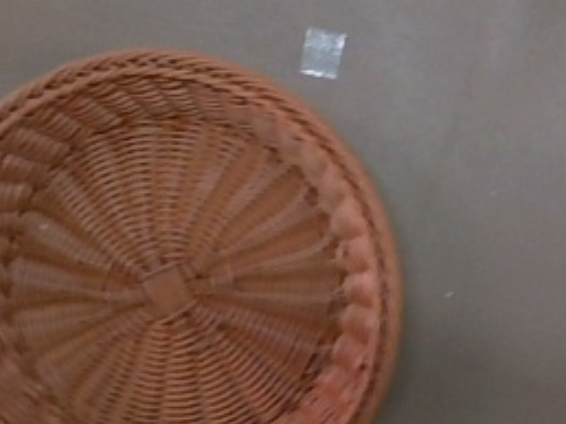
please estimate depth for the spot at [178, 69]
51.1 cm
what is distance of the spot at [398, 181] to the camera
55.0 cm
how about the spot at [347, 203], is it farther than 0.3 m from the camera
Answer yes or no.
yes
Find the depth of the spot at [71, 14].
57.7 cm
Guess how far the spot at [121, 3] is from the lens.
57.1 cm
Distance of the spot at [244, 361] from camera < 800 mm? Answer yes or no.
yes
